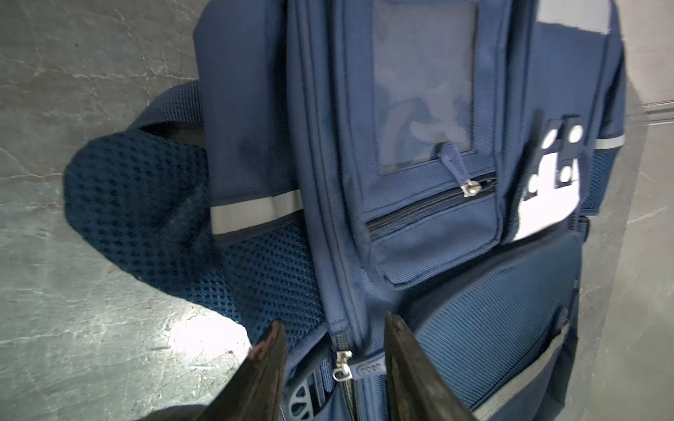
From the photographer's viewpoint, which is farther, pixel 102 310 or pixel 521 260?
pixel 521 260

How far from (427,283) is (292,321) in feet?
0.269

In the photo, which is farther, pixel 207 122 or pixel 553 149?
pixel 553 149

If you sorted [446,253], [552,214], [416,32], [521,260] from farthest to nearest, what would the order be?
[552,214] → [521,260] → [446,253] → [416,32]

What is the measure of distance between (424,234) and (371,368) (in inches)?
2.84

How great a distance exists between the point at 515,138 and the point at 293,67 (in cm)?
15.6

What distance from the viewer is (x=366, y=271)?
0.401 feet

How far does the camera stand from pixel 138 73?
0.390 ft

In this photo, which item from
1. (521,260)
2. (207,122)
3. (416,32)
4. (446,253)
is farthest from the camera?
(521,260)

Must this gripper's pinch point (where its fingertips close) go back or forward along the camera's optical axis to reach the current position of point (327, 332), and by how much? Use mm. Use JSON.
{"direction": "forward", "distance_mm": 27}

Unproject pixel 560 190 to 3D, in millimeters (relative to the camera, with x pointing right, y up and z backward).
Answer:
(192, 9, -201)

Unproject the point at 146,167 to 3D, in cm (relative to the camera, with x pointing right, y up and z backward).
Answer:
(-7.6, 1.3, -9.5)

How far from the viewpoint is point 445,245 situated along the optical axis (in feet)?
0.467

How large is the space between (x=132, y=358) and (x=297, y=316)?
99 mm

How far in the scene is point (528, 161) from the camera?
0.173 meters

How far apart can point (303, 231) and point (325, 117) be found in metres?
0.050

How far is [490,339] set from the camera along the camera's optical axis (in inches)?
6.63

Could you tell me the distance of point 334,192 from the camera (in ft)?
0.364

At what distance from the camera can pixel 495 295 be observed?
6.42 inches

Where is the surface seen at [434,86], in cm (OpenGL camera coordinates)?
(5.4, 5.9, -13.0)

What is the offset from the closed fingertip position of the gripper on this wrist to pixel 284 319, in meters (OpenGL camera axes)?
(-0.024, -0.001, -0.016)

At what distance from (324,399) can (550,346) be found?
0.230 metres

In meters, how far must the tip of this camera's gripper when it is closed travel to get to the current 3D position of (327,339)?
0.033

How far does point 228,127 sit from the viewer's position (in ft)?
0.310

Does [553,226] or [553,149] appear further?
[553,226]

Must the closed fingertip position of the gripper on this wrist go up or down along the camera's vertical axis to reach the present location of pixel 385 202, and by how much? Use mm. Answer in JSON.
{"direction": "up", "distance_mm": 50}

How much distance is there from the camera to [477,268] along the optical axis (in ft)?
0.517
